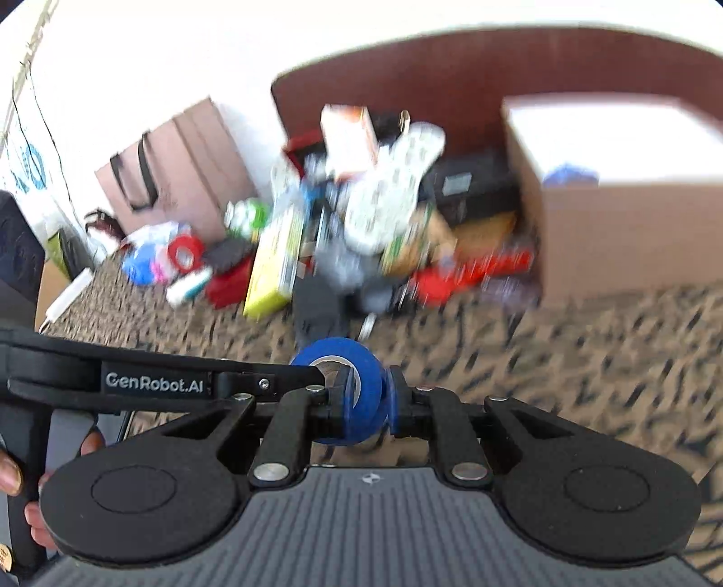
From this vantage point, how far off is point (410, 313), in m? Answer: I'd say 0.302 metres.
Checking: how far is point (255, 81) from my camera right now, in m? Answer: Roughly 0.488 metres from the viewpoint.
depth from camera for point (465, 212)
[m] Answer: 0.353 metres, roughly.
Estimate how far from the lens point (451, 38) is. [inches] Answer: Around 14.5 inches.
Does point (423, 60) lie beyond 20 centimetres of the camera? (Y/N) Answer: Y
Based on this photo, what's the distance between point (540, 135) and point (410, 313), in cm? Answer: Just about 32.5 centimetres.
